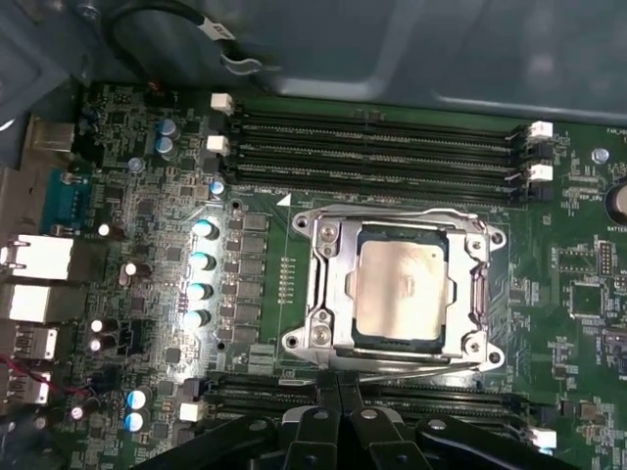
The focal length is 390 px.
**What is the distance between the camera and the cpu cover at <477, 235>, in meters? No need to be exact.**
Estimated at 0.18 m.

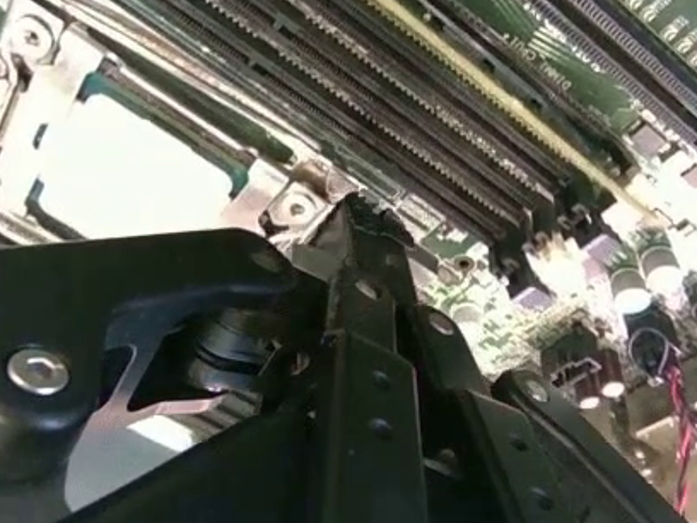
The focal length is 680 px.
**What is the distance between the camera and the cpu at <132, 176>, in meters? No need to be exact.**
Estimated at 0.16 m.

